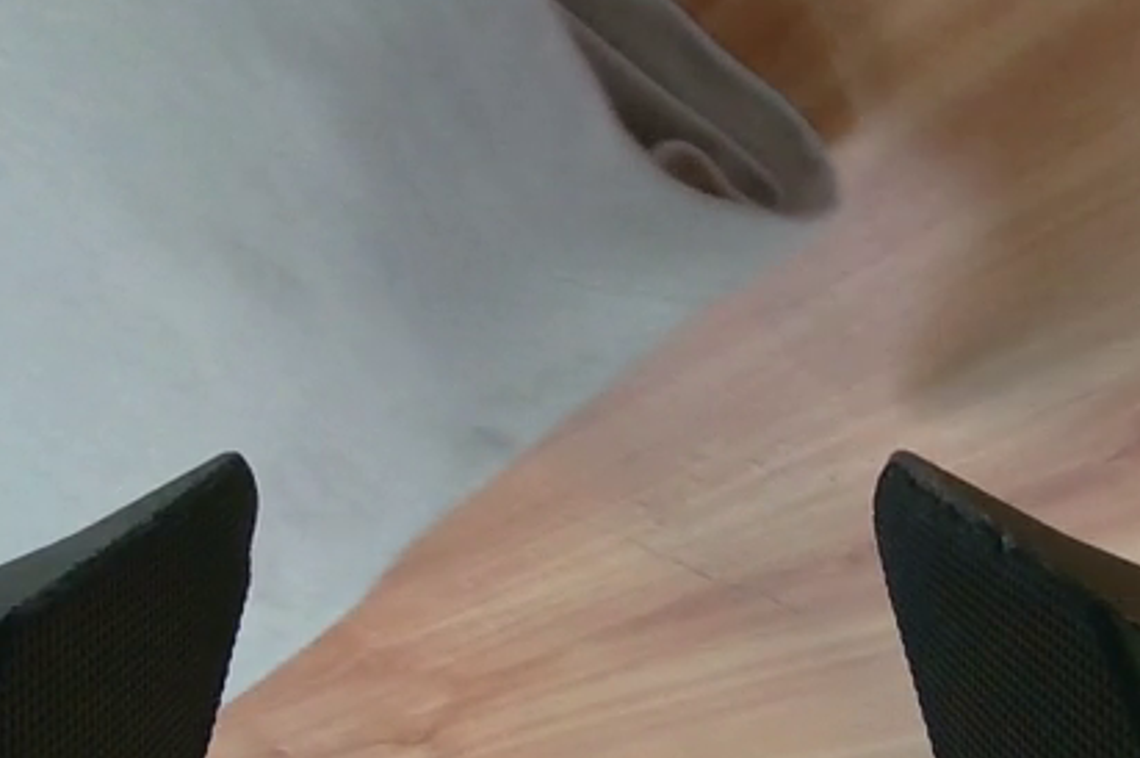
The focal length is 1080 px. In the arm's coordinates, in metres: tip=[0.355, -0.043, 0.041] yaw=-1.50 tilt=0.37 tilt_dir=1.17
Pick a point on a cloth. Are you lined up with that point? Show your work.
Cloth: pixel (159, 123)
Going straight down, the gripper lands at: (616, 374)
Gap right in the image ~ -0.073 m
Gap up in the image ~ 0.031 m
Image right, in the arm's axes = (cos(yaw), sin(yaw)) = (cos(-1.50), sin(-1.50)) = (0.071, -0.997)
Image up, in the arm's axes = (-sin(yaw), cos(yaw)) = (0.997, 0.071)
Move = gap right * image right + gap up * image up = -0.073 * (0.071, -0.997) + 0.031 * (0.997, 0.071) = (0.026, 0.075) m
New position = tip + move = (0.355, -0.043) + (0.026, 0.075) = (0.381, 0.032) m
Length of the move = sqrt(0.026**2 + 0.075**2) = 0.079 m
Lined up (within 0.02 m)? 0.079 >= 0.02, so no
